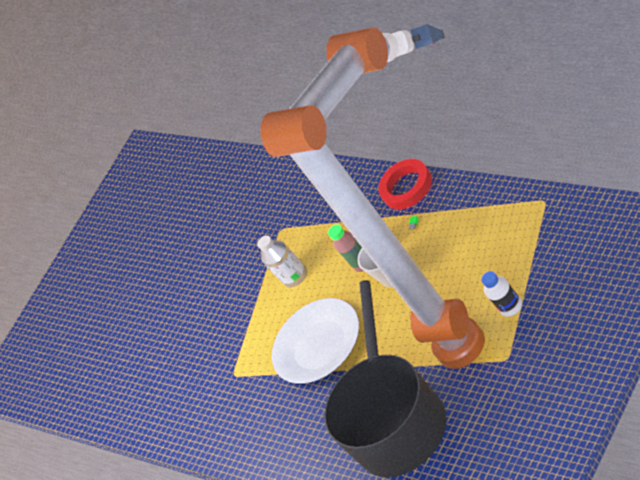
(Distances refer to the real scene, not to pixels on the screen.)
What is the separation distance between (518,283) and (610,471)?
67.5 cm

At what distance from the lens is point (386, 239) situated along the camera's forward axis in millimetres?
3338

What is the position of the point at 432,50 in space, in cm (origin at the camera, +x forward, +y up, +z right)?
(519.0, 52.2, 31.0)

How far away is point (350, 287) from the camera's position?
383.3 centimetres

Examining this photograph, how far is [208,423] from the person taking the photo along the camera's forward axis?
3.816 metres

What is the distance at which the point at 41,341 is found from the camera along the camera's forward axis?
4.240 m

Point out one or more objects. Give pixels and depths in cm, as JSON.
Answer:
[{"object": "plate", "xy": [315, 340], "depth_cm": 379.1}]

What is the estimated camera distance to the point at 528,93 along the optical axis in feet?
16.057

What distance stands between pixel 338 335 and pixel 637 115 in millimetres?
1259

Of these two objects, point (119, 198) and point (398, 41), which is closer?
point (398, 41)

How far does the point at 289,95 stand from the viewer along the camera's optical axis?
17.706ft

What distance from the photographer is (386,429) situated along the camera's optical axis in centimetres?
355.6

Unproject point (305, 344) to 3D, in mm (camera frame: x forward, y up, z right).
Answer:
(3799, -211, -29)

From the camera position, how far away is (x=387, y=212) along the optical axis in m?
3.907

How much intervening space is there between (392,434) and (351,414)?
0.652ft

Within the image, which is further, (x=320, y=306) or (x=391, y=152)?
(x=391, y=152)

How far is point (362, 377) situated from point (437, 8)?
6.448ft

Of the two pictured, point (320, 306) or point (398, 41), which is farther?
point (320, 306)
